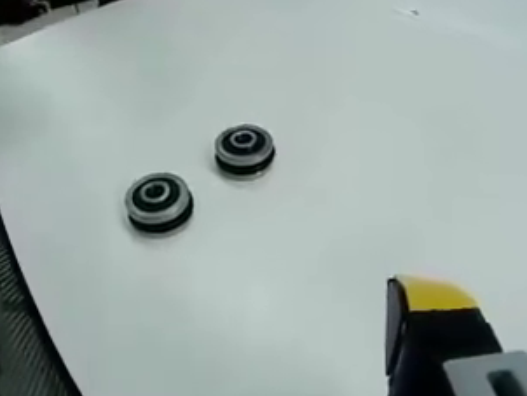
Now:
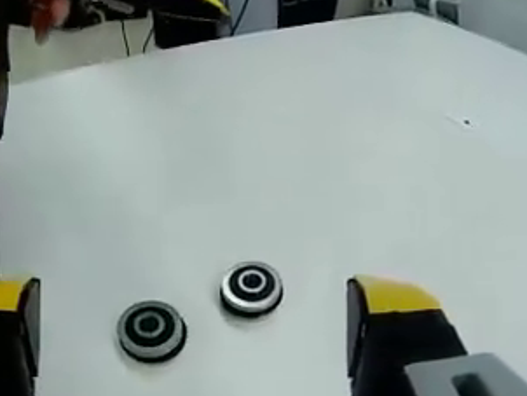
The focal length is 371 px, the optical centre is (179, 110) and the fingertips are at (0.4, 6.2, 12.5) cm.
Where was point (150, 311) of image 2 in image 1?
[154, 181]
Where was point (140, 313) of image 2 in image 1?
[144, 185]
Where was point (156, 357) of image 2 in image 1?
[166, 222]
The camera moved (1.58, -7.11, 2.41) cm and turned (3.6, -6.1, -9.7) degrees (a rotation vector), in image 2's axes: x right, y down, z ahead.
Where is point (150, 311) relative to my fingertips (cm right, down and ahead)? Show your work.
Match in image 1: (154, 181)
Lens distortion: too large to triangulate
Depth ≈ 21.4 cm
Right of the camera ≈ -1.9 cm
Down from the camera ≈ 13.0 cm
Offset = (right, down, depth) − fingertips = (-1.9, 13.0, 21.4) − (0.4, 6.2, 12.5) = (-2.3, 6.8, 8.9) cm
Would closing now pinch that exact spot? no
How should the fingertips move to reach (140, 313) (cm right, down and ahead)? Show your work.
Match in image 1: (144, 185)
Lens distortion: too large to triangulate
Depth ≈ 21.3 cm
Right of the camera ≈ -2.6 cm
Down from the camera ≈ 13.1 cm
Offset = (right, down, depth) − fingertips = (-2.6, 13.1, 21.3) − (0.4, 6.2, 12.5) = (-3.0, 6.9, 8.8) cm
Would closing now pinch that exact spot? no
